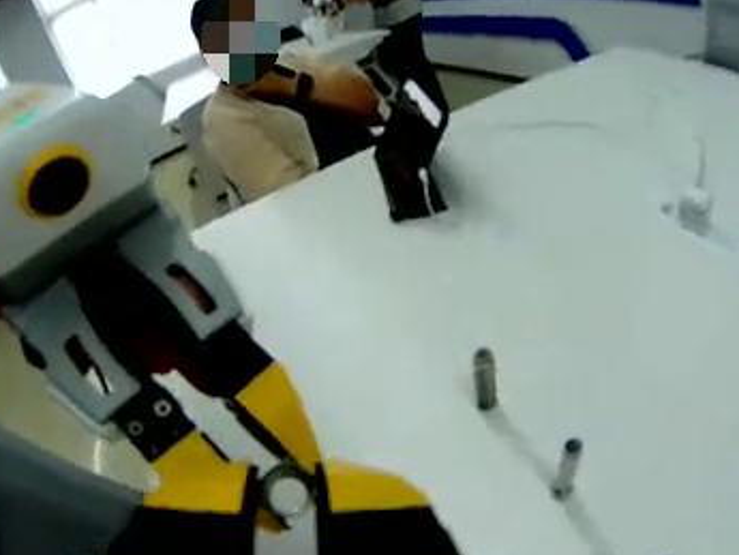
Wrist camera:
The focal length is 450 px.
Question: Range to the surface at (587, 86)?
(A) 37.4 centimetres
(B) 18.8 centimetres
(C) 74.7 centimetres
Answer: (C) 74.7 centimetres

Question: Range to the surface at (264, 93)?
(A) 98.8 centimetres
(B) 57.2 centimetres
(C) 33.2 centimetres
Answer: (A) 98.8 centimetres

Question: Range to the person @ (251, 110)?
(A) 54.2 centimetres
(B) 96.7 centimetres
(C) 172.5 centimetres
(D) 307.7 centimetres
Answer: (B) 96.7 centimetres

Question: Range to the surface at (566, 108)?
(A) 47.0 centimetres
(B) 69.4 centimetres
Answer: (B) 69.4 centimetres

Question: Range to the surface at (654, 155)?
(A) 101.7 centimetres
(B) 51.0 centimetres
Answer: (B) 51.0 centimetres

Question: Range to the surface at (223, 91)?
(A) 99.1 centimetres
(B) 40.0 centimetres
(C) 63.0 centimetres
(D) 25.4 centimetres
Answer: (A) 99.1 centimetres

